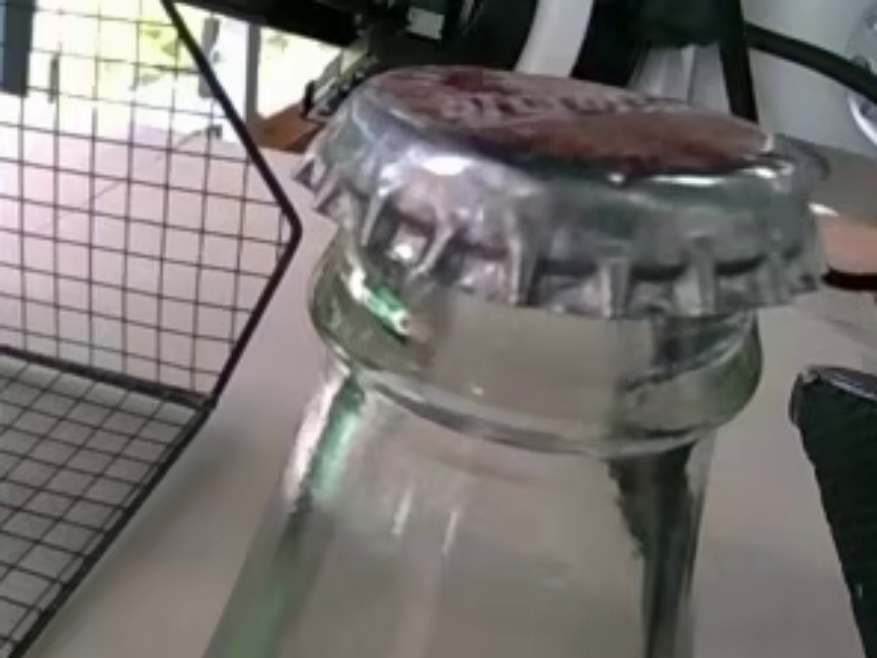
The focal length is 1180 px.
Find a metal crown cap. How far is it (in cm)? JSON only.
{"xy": [525, 191], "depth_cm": 7.7}
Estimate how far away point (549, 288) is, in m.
0.077
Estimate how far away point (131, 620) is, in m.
0.286
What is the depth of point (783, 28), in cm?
26.0
